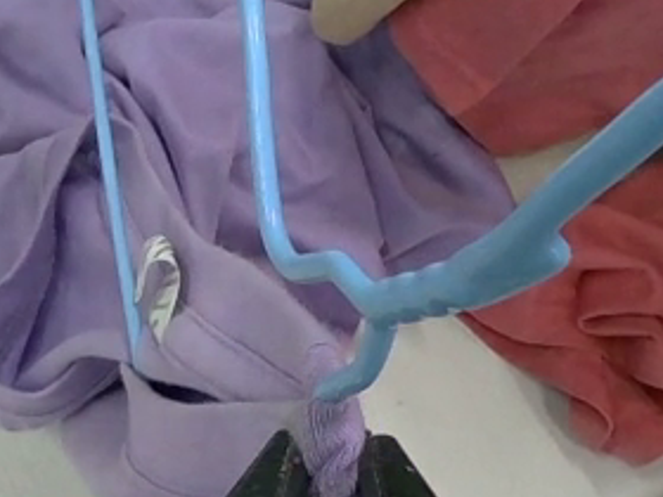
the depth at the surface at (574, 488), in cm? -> Around 43.9 cm
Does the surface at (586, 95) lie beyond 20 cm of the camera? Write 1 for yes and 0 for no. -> 1
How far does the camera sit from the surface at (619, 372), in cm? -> Around 42.1 cm
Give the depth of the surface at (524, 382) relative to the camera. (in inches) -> Around 17.4 in
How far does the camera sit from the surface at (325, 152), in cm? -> Around 40.2 cm
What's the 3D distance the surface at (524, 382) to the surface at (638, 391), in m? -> Around 0.053 m
